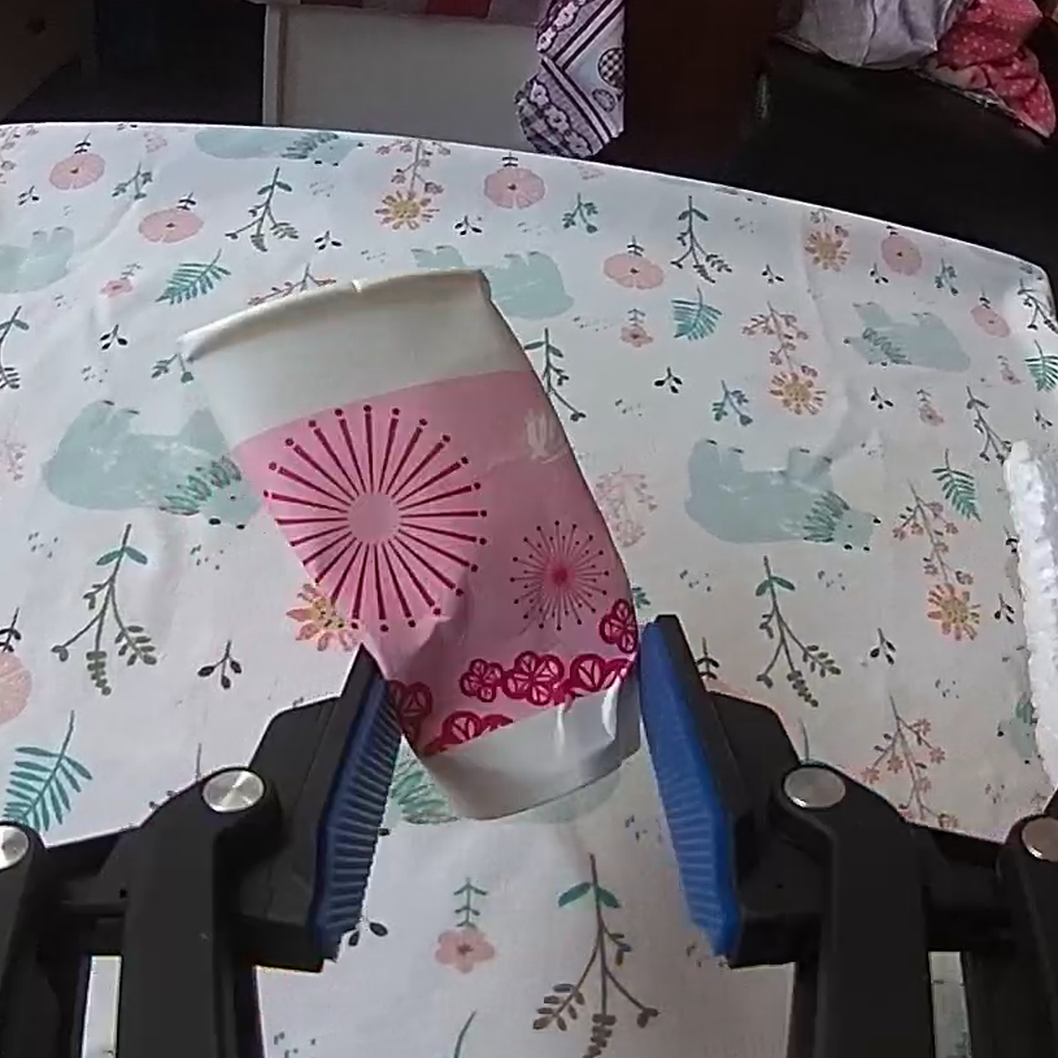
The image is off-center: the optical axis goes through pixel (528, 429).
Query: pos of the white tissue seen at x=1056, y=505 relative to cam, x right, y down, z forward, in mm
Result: (131, 16, 168)
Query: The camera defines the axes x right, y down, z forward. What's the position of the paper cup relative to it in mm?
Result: (-20, -2, 116)
